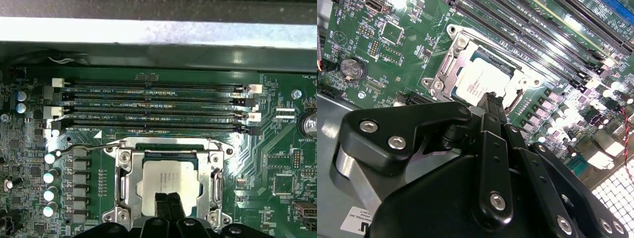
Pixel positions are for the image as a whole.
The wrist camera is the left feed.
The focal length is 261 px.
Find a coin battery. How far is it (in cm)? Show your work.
Position in the image: (315, 124)
Endpoints: (313, 110), (313, 138)
Apparent span = 138 - 110 = 28 px
Physical span ≈ 2.2 cm
Distance from the camera = focal length · physical span / apparent span = 261 · 2.2 / 28 = 20.5 cm
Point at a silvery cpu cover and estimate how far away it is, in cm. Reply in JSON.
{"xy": [128, 181], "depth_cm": 19.7}
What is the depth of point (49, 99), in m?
0.197
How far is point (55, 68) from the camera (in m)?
0.201
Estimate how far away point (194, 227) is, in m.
0.104
